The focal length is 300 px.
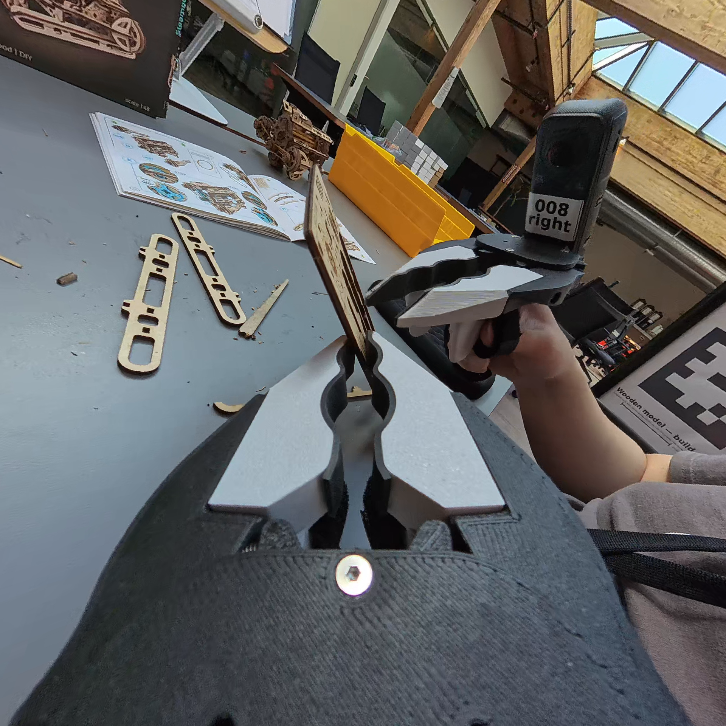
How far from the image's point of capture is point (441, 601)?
4.7cm

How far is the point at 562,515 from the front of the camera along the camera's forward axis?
62 mm

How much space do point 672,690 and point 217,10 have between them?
72.6 cm

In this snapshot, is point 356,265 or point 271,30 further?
point 271,30

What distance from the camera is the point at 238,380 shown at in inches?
6.97

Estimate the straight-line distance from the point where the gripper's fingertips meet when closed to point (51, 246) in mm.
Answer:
178

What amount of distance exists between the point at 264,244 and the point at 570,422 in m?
0.335

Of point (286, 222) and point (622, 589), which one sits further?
point (286, 222)

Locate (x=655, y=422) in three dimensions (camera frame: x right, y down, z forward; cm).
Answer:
(56.3, 11.4, 58.6)

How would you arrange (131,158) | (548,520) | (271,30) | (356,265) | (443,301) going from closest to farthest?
(548,520), (443,301), (131,158), (356,265), (271,30)

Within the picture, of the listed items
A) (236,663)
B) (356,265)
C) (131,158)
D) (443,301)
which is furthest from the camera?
(356,265)

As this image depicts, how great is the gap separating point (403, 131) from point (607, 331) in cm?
320.9

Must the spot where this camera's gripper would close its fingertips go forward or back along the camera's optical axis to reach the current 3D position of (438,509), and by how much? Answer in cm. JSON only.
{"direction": "back", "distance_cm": 8.9}

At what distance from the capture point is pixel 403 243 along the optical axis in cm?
59.6

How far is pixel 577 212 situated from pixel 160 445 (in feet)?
0.922

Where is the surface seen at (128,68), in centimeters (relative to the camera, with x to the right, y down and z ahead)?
(-24.3, -30.6, 31.6)

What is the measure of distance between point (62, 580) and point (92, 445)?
4.5cm

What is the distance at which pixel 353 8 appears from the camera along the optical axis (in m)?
3.886

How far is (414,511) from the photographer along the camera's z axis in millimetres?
68

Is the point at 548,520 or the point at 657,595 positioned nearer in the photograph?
the point at 548,520

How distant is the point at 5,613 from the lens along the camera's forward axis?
8.3 centimetres

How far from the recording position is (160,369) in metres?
0.155

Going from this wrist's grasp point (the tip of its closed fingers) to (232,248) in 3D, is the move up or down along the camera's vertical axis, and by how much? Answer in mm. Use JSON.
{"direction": "up", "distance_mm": 85}

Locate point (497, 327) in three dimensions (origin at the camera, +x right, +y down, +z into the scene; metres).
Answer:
(0.089, -0.023, 0.201)

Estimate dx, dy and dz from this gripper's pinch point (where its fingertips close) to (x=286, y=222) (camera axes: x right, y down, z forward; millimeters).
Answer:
(-89, -151, 205)

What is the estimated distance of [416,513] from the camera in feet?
0.222

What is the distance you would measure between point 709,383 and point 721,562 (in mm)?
562
